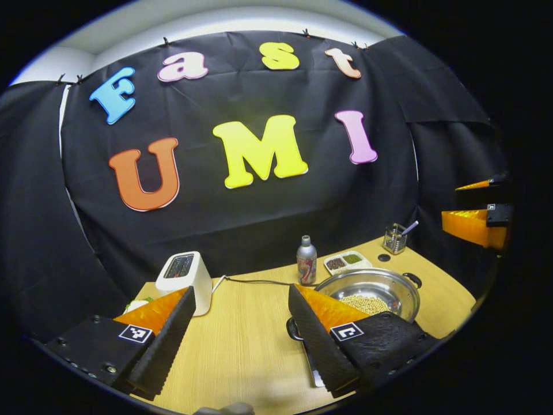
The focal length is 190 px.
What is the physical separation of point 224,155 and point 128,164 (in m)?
0.384

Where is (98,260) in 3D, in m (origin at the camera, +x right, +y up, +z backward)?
(-0.778, -0.274, -0.497)

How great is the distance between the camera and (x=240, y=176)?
671 millimetres

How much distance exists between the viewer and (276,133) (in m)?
0.675

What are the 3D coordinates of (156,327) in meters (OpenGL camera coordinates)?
(-0.062, -0.077, -0.065)

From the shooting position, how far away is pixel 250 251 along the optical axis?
71.8 cm

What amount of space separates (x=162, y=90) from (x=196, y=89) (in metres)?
0.146

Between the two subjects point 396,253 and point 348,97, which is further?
point 348,97

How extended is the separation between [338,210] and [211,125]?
0.664 m

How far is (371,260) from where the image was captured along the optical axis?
22.67 inches

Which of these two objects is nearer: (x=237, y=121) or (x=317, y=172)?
(x=237, y=121)

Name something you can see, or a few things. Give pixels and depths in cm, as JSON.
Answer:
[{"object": "table", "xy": [246, 340], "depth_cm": 33.9}]

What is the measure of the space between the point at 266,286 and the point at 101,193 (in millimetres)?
767

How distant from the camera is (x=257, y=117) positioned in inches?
25.88

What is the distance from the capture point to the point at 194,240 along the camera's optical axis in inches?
25.77

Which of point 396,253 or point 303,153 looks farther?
point 303,153

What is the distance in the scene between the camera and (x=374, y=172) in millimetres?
779

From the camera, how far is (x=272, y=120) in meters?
0.660
